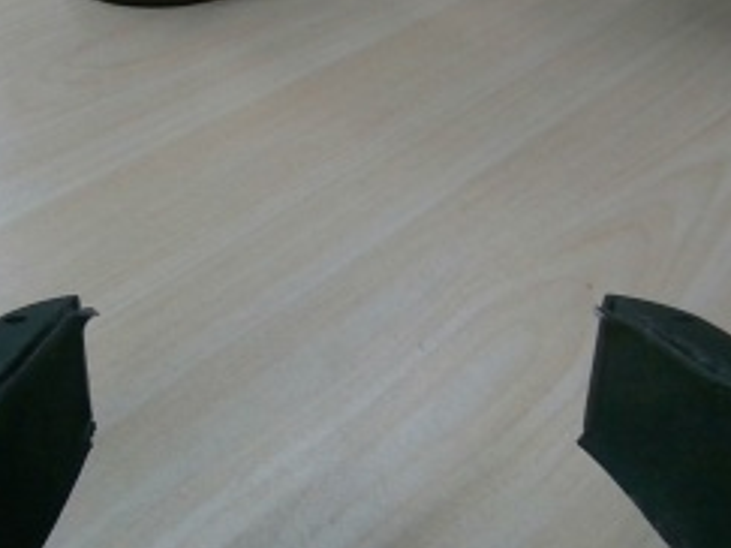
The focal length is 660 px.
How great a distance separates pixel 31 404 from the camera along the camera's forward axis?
0.074m

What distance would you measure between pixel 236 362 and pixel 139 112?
11.6 centimetres

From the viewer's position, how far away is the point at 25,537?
7.2cm

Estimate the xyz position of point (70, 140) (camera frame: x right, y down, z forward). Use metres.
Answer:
(-0.101, -0.046, 0.214)

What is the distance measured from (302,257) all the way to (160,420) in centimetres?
6.2

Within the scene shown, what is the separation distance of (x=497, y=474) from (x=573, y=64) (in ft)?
0.587

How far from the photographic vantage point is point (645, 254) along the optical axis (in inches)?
7.68

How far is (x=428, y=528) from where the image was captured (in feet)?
0.445

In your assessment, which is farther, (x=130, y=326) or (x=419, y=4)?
(x=419, y=4)

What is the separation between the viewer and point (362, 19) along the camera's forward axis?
28.1 cm

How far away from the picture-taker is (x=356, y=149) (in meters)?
0.220

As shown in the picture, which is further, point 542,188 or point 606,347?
point 542,188

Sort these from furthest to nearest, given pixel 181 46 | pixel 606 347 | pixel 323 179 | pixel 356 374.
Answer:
pixel 181 46 > pixel 323 179 > pixel 356 374 > pixel 606 347

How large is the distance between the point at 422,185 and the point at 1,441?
0.161m

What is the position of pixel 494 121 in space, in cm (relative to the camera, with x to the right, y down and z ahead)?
(4.4, -5.3, 23.5)

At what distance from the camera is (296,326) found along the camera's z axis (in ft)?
0.553

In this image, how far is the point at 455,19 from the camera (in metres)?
0.284

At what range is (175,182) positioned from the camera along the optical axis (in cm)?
20.4

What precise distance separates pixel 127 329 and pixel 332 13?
0.594ft

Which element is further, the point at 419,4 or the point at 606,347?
the point at 419,4

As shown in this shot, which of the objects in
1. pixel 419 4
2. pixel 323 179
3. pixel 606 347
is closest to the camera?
pixel 606 347

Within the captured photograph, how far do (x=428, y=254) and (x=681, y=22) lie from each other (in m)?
0.181

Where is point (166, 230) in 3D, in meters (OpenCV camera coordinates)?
(-0.059, -0.013, 0.189)
